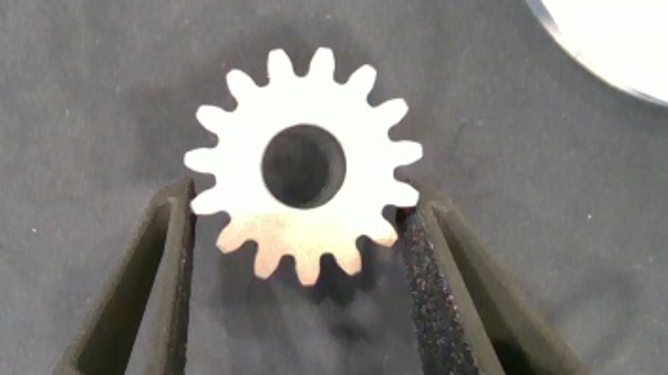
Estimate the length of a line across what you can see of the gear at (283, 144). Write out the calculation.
Physical size ≈ 4.2 cm
Endpoints: (230, 88), (376, 243)
Size in pixels = √((376 - 230)² + (243 - 88)²) = 213 px
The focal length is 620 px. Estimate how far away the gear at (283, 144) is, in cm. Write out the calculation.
Distance from the camera = focal length · physical size / size in pixels = 620 · 4.2 / 213 = 12.2 cm
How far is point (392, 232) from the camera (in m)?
0.118
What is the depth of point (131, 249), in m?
0.098
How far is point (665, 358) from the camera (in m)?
0.168
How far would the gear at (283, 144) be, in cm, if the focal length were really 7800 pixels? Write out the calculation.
Distance from the camera = focal length · physical size / size in pixels = 7800 · 4.2 / 213 = 153.8 cm
